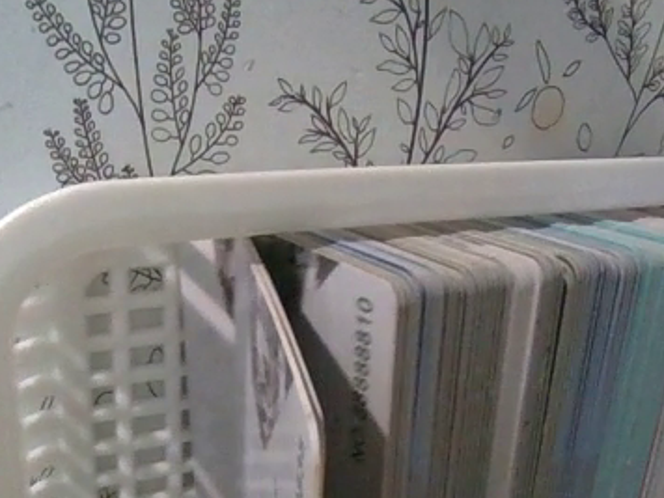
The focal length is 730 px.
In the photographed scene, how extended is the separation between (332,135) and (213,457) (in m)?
0.064

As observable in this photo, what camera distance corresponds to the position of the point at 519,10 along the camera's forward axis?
0.152m

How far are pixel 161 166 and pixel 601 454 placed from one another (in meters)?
0.087

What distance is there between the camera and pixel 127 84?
4.73 inches

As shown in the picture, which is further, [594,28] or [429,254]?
[594,28]

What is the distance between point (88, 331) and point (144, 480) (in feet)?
0.103

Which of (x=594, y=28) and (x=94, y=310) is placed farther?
(x=594, y=28)

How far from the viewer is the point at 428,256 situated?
0.102m

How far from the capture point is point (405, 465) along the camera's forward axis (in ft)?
0.317

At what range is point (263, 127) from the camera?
0.438ft

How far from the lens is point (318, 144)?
0.457ft

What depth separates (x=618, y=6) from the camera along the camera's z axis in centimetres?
16.3

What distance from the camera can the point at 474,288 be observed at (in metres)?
0.094

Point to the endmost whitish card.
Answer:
(284,439)

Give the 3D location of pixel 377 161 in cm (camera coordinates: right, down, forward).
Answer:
(0.9, -1.7, 14.7)

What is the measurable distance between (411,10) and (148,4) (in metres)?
0.049

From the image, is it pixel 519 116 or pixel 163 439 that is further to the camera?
pixel 519 116

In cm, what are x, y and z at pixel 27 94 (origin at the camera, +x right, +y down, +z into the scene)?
(-4.8, -2.4, 11.4)
